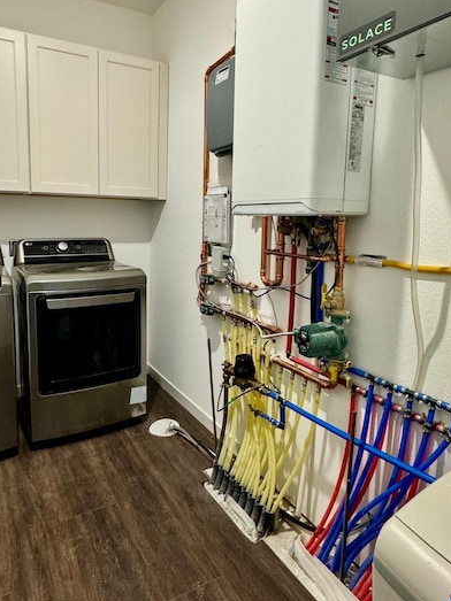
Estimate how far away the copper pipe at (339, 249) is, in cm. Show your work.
Endpoints: (340, 217), (339, 289)
True span ~ 25.7 cm
Apparent span = sqrt((340 - 339)**2 + (289 - 217)**2) = 72 px
Focal length ~ 390 px
Distance from the camera = focal length * true span / apparent span = 390 * 25.7 / 72 = 139.2 cm
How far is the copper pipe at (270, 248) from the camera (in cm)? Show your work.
Endpoints: (272, 216), (271, 288)
True span ~ 31.5 cm
Apparent span = sqrt((272 - 271)**2 + (288 - 216)**2) = 72 px
Distance from the camera = focal length * true span / apparent span = 390 * 31.5 / 72 = 170.6 cm
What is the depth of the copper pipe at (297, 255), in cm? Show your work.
Endpoints: (264, 253), (334, 258)
True span ~ 26.7 cm
Apparent span = sqrt((334 - 264)**2 + (258 - 253)**2) = 70 px
Distance from the camera = focal length * true span / apparent span = 390 * 26.7 / 70 = 148.8 cm
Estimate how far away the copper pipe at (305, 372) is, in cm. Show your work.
Endpoints: (273, 356), (332, 387)
True span ~ 26.3 cm
Apparent span = sqrt((332 - 273)**2 + (387 - 356)**2) = 67 px
Distance from the camera = focal length * true span / apparent span = 390 * 26.3 / 67 = 153.1 cm
